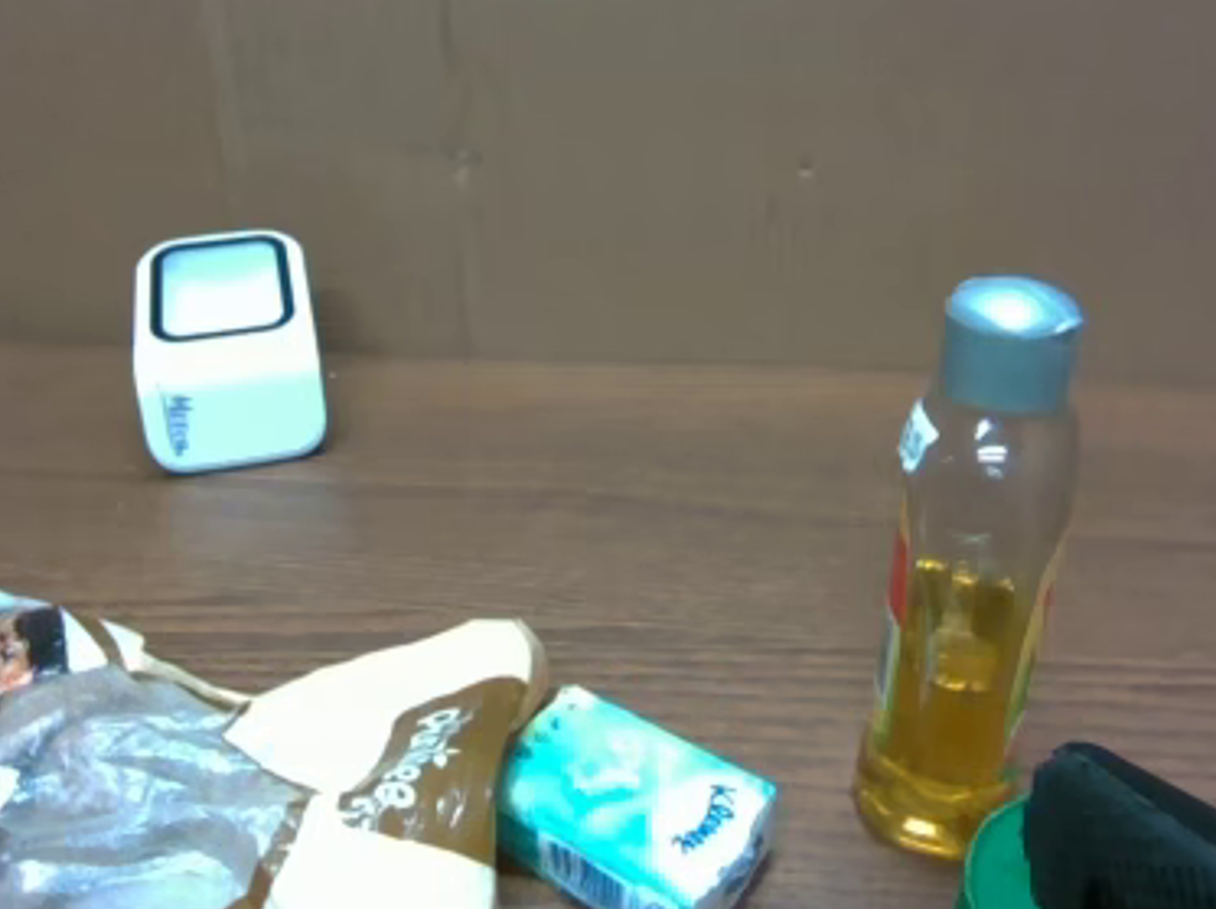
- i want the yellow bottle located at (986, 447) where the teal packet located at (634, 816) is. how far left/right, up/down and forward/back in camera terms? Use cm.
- left 8.4 centimetres, then down 10.4 centimetres, then forward 3.3 centimetres
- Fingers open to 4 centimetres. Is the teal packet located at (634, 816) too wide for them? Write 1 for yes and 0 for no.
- 1
